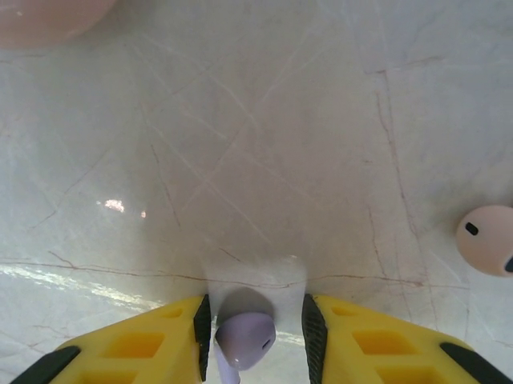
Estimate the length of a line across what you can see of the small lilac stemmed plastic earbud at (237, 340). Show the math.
True size: about 1.4 cm
Edge pixels: (221, 325), (259, 361)
Apparent size = sqrt((259 - 221)^2 + (361 - 325)^2) = 52 px
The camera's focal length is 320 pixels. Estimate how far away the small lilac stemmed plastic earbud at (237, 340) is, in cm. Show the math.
Distance = focal length * true size / apparent size = 320 * 1.4 / 52 = 8.6 cm
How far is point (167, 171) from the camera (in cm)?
7.4
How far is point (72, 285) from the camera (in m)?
0.090
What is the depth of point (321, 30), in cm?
6.1
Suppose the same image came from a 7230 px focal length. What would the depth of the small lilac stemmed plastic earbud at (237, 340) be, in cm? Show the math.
Distance = focal length * true size / apparent size = 7230 * 1.4 / 52 = 194.7 cm
